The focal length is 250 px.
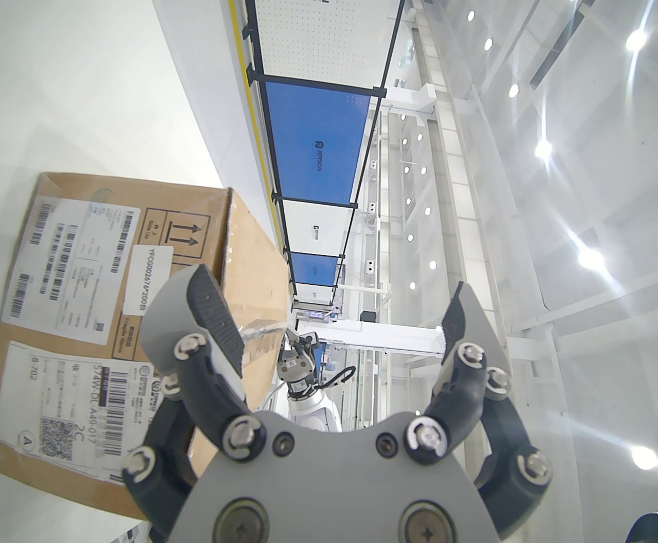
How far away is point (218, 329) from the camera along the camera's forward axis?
0.312 feet

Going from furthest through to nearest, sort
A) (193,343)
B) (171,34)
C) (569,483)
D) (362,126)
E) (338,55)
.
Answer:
(569,483) > (362,126) > (338,55) > (171,34) > (193,343)

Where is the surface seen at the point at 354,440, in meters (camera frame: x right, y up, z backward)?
(0.005, -0.040, -0.058)

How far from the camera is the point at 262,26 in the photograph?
164.7 cm

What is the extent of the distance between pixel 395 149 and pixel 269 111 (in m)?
6.44

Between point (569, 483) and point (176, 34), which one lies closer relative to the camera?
point (176, 34)

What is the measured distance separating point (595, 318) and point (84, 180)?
483.7 centimetres

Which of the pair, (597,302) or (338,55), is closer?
(338,55)

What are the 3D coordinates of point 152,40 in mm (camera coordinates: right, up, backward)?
(-219, 274, -264)

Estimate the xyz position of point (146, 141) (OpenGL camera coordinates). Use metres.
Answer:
(-0.236, 0.161, -0.291)

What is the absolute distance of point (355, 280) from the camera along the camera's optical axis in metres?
6.68

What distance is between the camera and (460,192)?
5.54 metres

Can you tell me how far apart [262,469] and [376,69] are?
2438 millimetres

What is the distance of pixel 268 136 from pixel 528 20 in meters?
5.48

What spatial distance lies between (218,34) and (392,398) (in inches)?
273.43

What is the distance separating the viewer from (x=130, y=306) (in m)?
0.17

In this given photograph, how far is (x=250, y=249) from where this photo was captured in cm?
24.1

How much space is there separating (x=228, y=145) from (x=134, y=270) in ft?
6.77

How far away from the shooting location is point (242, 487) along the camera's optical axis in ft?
0.17

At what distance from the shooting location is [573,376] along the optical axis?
3.38m

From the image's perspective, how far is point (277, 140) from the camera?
2.46m

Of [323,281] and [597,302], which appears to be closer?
[597,302]

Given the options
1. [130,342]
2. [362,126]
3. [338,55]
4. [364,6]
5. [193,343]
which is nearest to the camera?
[193,343]
